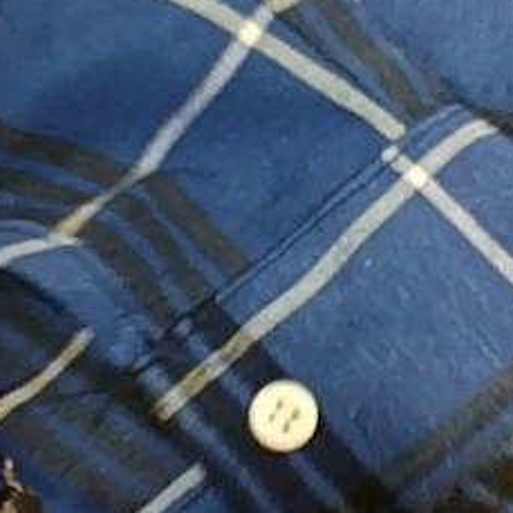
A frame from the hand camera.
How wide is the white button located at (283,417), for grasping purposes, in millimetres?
Roughly 12 millimetres.
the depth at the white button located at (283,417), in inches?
It's about 5 inches away.
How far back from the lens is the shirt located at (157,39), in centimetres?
Somewhere near 14 centimetres.
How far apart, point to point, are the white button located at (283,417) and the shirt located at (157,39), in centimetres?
Close to 7 centimetres.
